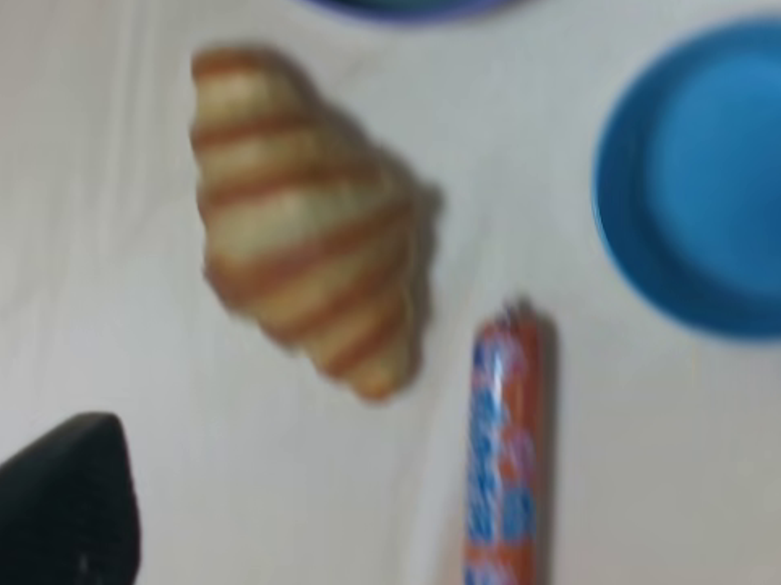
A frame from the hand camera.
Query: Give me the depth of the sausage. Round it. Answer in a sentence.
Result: It's roughly 15in from the lens.
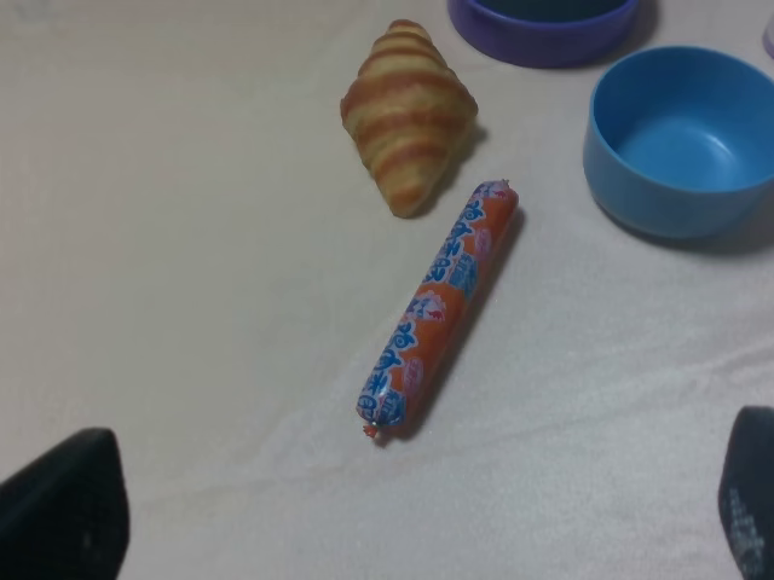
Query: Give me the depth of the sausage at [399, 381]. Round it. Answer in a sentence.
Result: It's roughly 14in from the lens.
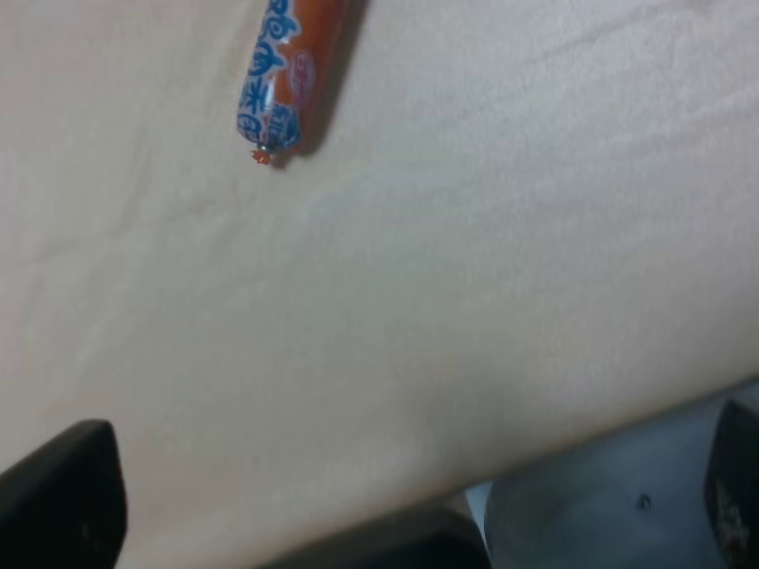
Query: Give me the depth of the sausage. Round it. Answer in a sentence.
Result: It's roughly 10in from the lens.
